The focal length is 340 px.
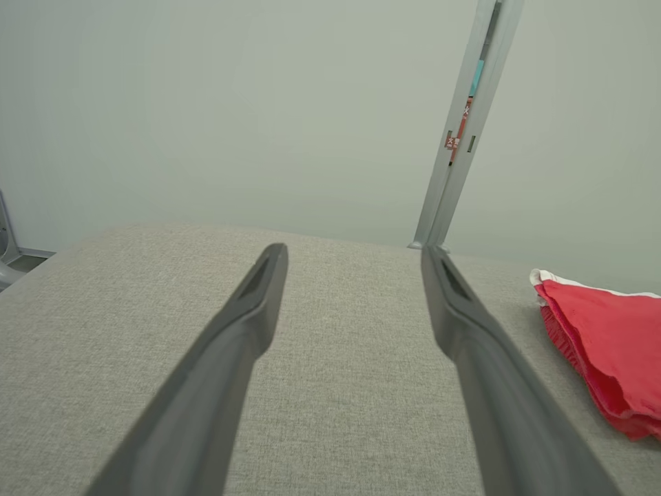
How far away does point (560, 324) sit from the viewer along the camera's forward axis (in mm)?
290

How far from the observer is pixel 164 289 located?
327mm

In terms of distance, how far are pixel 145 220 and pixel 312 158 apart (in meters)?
0.425

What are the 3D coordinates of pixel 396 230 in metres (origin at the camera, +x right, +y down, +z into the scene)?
(0.157, -0.042, 0.782)

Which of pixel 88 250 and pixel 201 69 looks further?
pixel 201 69

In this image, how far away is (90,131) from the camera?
27.69 inches

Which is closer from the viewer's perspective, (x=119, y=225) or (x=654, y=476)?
(x=654, y=476)

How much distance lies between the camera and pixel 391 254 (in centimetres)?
45.6

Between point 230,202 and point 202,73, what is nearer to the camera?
point 202,73

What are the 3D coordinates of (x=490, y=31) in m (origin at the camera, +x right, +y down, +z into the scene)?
(0.301, -0.408, 0.597)

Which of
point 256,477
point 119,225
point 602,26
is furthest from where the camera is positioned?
point 602,26

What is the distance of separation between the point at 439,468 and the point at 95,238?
44.2cm

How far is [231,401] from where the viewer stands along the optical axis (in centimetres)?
6.9

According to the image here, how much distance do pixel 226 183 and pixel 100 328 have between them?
0.514 metres

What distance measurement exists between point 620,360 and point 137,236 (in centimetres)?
51.4

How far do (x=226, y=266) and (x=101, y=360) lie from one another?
14.8 centimetres

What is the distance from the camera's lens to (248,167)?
72.6 centimetres

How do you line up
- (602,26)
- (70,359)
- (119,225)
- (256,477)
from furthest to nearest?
(602,26), (119,225), (70,359), (256,477)

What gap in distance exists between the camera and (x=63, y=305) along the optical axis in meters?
0.301

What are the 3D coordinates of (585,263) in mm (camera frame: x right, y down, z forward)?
(633, 39, 797)

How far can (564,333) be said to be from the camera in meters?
0.287

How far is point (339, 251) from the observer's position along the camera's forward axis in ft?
1.457

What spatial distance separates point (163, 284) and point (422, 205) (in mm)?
574
